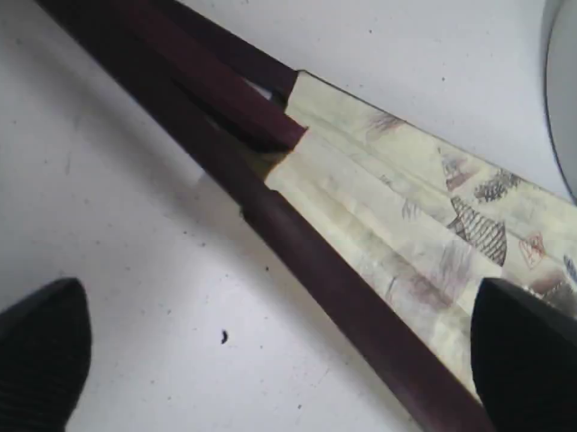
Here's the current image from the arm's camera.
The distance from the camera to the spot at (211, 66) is 6.2 in.
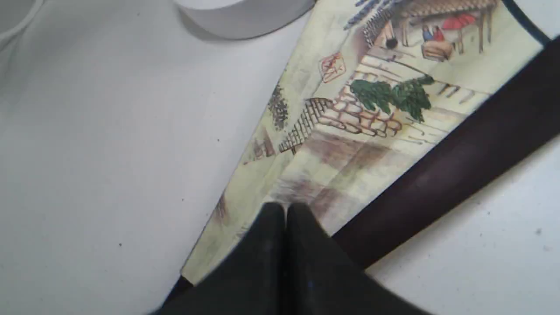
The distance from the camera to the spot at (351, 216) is 6.7 in.
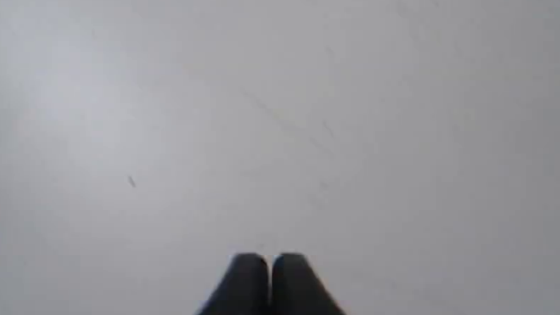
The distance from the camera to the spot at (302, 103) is 11.1 in.
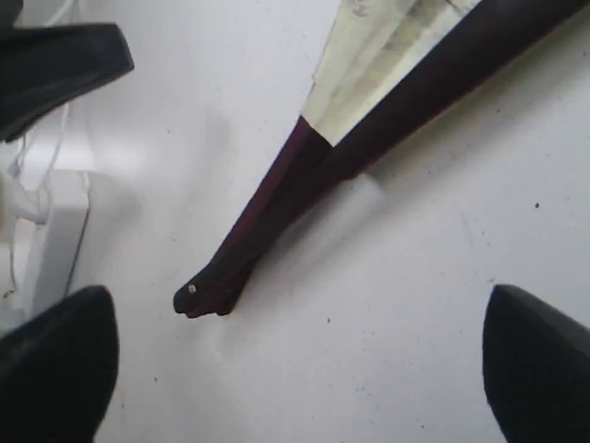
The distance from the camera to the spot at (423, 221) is 7.1 in.
